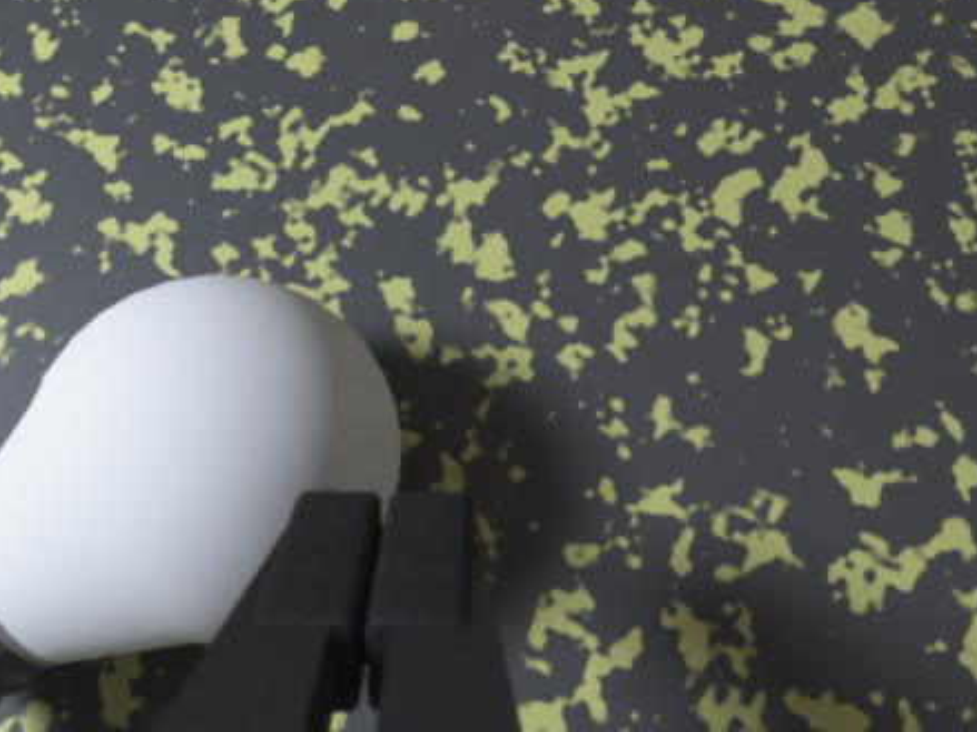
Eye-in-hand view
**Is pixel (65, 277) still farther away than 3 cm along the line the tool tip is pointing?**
yep

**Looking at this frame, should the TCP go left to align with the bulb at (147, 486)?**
yep

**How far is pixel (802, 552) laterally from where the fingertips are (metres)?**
The left/right gap between the gripper fingers and pixel (802, 552) measures 0.064 m right.

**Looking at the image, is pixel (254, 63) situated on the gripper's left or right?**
To center on pixel (254, 63), the arm must translate left.

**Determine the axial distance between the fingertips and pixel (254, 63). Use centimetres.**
The gripper's remaining advance to be level with pixel (254, 63) is 9.8 cm.

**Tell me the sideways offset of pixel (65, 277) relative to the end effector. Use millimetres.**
The sideways correction needed to align the end effector with pixel (65, 277) is 66 mm left.

